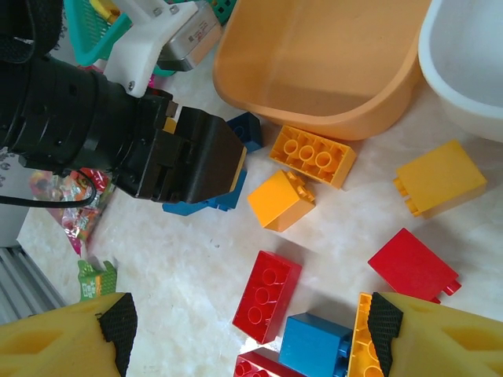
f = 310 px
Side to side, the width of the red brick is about 1.4 inches.
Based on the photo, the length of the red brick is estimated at 2.6 inches.
